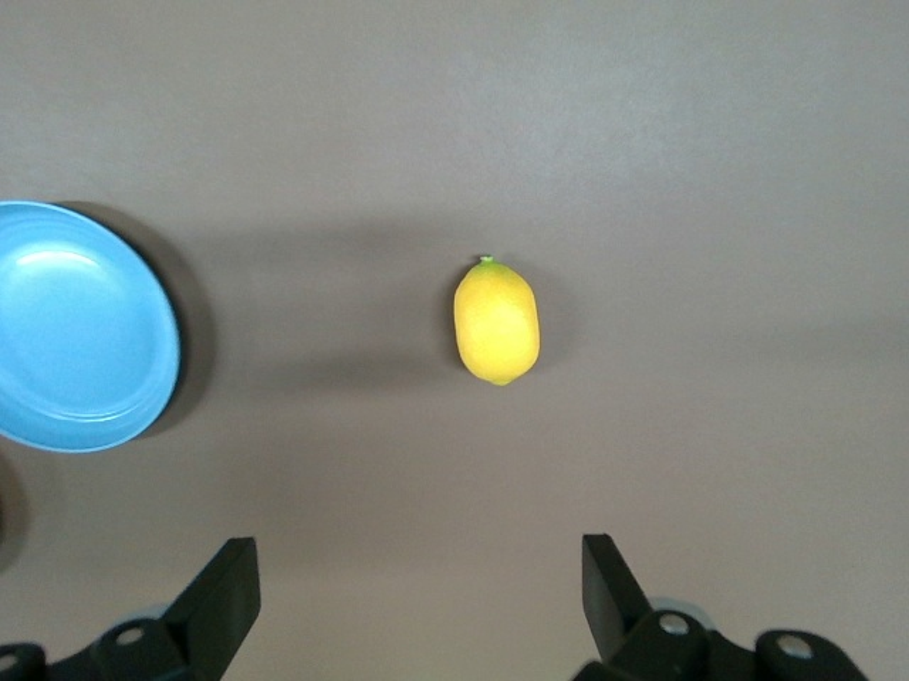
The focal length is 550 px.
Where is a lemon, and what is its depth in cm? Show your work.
Pixel: (494, 319)
Edges: (489, 255), (503, 385)
Size in the image = √((503 − 489)² + (385 − 255)²) = 131 px
Physical size ≈ 9.4 cm
Depth = focal length × physical size / size in the image = 550 × 9.4 / 131 = 39.5 cm
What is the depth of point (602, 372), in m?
0.43
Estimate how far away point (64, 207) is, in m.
0.41
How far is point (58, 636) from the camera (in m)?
0.53
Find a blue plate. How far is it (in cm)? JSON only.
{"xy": [80, 325], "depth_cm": 42.3}
